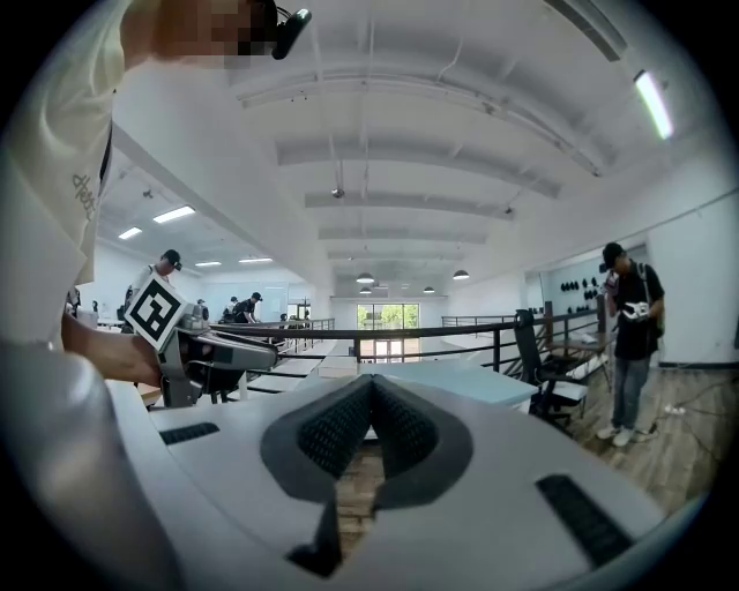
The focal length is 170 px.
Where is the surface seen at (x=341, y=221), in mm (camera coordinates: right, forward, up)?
(-867, 4655, 2032)

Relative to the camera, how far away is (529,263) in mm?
3689

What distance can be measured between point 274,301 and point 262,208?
11.256 feet

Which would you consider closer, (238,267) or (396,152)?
(396,152)

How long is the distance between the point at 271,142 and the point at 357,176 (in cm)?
163.7

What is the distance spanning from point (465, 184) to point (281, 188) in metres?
3.687

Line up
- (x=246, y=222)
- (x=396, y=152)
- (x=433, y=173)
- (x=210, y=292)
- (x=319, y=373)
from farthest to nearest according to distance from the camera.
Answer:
(x=210, y=292) → (x=433, y=173) → (x=396, y=152) → (x=246, y=222) → (x=319, y=373)

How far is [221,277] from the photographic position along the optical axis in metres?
4.710

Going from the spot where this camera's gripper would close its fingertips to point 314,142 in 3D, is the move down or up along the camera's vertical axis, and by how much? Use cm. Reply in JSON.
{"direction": "up", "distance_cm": 236.7}

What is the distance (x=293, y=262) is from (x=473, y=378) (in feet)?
12.555

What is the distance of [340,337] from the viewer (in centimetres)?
144.5

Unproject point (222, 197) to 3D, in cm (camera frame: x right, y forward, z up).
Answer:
(-162.7, 140.6, 103.7)

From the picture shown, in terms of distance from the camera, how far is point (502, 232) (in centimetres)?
451.0

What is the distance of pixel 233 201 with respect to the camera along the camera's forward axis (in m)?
1.603

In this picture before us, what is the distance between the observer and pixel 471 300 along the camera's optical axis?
20.307 ft

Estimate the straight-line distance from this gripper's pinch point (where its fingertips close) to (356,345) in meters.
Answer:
1.395

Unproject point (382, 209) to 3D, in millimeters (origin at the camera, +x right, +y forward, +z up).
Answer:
(270, 4152, 2118)

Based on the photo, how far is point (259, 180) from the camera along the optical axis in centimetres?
202.2

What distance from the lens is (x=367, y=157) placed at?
2.269 m

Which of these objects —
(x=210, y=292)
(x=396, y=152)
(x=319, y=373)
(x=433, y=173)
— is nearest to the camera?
(x=319, y=373)

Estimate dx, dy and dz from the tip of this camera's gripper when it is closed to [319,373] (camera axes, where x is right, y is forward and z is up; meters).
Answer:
(-0.314, 0.877, -0.436)

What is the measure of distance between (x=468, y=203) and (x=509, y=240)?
1.903m

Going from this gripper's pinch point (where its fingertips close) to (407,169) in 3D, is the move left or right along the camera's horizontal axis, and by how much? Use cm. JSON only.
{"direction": "right", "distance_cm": 65.8}

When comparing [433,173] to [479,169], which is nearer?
[479,169]

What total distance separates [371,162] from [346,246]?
3.356 metres

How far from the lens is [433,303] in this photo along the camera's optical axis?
21.321 ft
